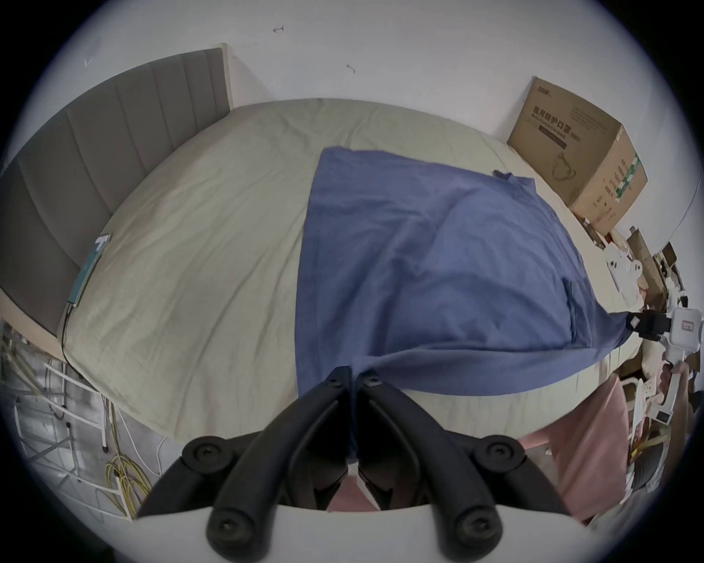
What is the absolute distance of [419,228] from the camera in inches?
10.48

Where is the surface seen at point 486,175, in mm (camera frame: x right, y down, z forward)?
(339, -272, 413)

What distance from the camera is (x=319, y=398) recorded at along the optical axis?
7.6 centimetres

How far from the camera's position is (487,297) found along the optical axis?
22.2 centimetres

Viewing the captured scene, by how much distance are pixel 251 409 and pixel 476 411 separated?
207 millimetres

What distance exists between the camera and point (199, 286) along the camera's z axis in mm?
195

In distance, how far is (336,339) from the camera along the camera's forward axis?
0.18m

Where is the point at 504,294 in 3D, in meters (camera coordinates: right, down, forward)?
(0.198, 0.016, 0.225)

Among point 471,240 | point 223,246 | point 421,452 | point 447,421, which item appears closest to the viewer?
point 421,452

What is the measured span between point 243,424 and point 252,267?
6.29 inches

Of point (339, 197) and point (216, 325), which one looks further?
point (339, 197)

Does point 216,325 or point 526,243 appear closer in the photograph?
point 216,325

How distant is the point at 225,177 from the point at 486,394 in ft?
1.64

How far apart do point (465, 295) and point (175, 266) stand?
1.185 ft

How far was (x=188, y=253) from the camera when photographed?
0.22 metres

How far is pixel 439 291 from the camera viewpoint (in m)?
0.22

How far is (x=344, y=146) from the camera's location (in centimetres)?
38.6

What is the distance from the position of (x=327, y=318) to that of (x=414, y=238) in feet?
0.49

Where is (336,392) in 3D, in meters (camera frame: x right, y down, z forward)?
(-0.007, 0.047, 0.081)

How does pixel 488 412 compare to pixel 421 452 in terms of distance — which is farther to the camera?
pixel 488 412

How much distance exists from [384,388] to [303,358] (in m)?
0.11

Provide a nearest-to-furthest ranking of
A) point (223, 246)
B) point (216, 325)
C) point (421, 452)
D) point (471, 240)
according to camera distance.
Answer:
point (421, 452), point (216, 325), point (223, 246), point (471, 240)

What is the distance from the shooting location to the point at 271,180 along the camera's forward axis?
0.987ft
